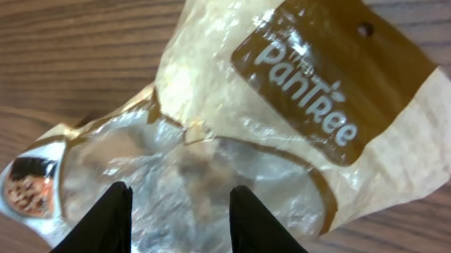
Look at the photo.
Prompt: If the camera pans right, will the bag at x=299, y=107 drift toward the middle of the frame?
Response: yes

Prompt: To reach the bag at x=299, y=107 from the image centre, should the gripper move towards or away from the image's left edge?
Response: away from

